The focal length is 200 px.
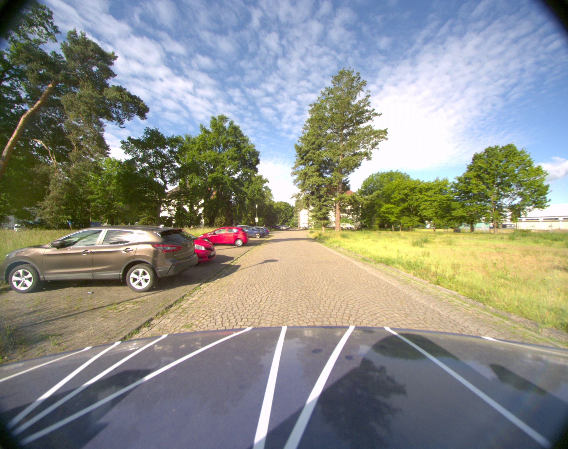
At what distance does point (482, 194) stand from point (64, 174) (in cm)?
4856

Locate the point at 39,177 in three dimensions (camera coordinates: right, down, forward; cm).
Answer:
(-2289, -459, 1856)

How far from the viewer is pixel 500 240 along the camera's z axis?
1771 centimetres

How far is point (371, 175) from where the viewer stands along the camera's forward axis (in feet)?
204

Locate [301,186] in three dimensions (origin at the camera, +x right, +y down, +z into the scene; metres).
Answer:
(3.20, -7.73, 38.44)

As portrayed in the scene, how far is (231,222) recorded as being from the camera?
210ft

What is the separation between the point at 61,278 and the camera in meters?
4.56

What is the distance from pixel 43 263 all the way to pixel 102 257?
4.07 ft

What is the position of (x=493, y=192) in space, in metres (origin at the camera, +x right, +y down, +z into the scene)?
(24.48, -4.01, 23.39)

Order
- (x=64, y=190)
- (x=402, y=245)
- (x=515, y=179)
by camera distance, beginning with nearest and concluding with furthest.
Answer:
(x=402, y=245) → (x=64, y=190) → (x=515, y=179)

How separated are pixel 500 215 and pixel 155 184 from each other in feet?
164

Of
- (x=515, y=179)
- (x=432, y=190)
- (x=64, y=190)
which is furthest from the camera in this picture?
(x=432, y=190)

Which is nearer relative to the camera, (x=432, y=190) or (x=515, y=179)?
(x=515, y=179)

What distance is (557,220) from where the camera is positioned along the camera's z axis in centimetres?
7892

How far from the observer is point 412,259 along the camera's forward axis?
8696mm

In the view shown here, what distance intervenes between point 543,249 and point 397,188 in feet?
97.3

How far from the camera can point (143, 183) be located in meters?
30.3

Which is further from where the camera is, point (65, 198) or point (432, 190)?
point (432, 190)

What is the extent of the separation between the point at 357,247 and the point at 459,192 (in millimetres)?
26510

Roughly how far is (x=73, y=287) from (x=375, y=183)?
201 feet

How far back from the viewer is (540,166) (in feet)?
71.9

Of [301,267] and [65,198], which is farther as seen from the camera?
[65,198]

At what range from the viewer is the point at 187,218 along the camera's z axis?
58.9 metres
